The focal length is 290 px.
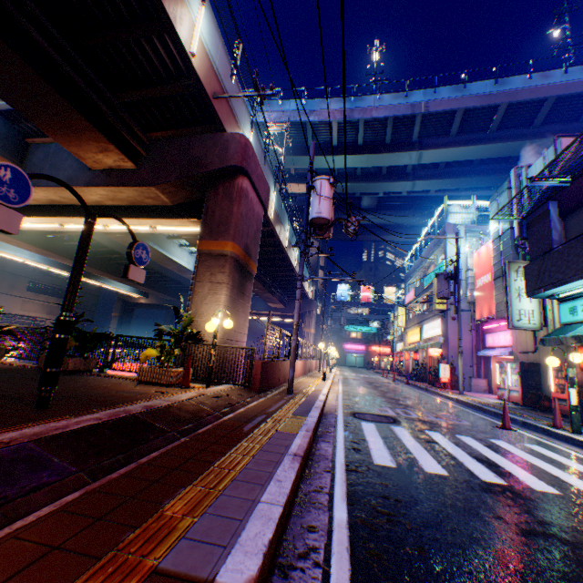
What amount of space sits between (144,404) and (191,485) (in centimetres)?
270

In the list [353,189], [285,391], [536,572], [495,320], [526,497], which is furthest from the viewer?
[353,189]

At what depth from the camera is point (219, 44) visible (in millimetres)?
10039

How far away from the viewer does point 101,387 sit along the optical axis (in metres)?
6.63

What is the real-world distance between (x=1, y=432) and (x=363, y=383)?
19.8 metres

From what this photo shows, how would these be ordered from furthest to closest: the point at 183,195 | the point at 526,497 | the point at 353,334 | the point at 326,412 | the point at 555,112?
the point at 353,334
the point at 555,112
the point at 183,195
the point at 326,412
the point at 526,497

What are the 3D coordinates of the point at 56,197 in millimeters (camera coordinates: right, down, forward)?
(-10230, -4096, 12664)

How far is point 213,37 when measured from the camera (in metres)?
9.57

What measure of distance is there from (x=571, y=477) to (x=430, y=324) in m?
22.8

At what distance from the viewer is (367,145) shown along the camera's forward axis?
31734 mm

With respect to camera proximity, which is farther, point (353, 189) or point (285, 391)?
point (353, 189)

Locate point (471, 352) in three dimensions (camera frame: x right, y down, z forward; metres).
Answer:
(12.79, 4.31, 20.72)

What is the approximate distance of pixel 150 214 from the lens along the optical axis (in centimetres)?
1252

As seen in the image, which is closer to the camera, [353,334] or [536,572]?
[536,572]

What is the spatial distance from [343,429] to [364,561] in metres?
4.43

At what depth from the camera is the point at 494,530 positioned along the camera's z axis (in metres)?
2.95

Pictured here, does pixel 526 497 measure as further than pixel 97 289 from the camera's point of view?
No

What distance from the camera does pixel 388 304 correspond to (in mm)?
71812

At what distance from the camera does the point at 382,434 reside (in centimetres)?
650

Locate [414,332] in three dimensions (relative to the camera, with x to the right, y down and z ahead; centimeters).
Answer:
(1346, 455, 3203)

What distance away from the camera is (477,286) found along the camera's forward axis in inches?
812

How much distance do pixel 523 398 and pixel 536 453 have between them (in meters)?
9.86

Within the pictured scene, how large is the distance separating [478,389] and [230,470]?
72.4ft
